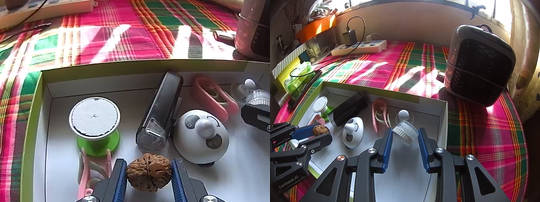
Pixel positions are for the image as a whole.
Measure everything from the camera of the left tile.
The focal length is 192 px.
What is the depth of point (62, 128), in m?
0.14
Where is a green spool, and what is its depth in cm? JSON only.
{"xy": [94, 126], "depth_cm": 11.5}
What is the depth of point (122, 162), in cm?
11.1
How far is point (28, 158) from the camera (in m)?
0.10
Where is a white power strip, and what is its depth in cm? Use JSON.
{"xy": [34, 9], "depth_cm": 24.6}
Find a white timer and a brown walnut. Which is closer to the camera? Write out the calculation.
White timer: at (201, 135), depth ≈ 13.5 cm
Brown walnut: at (148, 173), depth ≈ 10.2 cm
Compare the depths: 10.2 < 13.5
Answer: brown walnut
